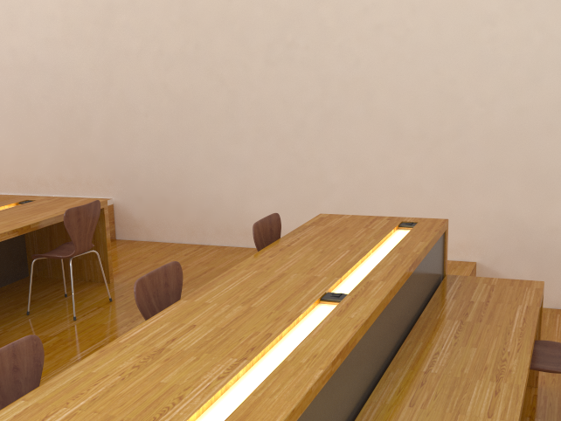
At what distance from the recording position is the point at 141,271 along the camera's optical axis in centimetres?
583

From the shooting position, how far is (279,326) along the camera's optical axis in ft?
8.89

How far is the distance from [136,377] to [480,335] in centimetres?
178

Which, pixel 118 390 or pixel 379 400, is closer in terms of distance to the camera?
pixel 118 390

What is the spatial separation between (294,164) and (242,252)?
83cm

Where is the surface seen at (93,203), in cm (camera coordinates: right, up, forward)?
(-118, 4, 484)

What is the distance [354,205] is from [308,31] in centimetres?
138

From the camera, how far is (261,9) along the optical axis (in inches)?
240

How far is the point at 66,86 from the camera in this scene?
6849 mm

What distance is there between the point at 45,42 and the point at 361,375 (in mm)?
5146

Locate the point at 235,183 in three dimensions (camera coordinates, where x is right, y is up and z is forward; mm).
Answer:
(-376, 220, 6446)

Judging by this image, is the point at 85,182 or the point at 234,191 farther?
the point at 85,182

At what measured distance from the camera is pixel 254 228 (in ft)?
13.1

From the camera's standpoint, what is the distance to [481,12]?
5547 mm

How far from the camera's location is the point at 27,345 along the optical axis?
2380 millimetres

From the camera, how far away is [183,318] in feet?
9.23

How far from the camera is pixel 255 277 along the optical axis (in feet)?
11.0

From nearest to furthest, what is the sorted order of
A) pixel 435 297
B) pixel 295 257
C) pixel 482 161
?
pixel 295 257 → pixel 435 297 → pixel 482 161

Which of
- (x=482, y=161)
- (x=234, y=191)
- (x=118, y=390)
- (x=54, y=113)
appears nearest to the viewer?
(x=118, y=390)

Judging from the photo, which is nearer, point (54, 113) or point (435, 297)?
point (435, 297)

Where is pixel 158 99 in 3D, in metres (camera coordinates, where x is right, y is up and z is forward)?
(-1.03, 0.94, 6.55)

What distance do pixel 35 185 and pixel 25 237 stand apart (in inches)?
62.3

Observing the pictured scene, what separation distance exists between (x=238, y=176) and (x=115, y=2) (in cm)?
179
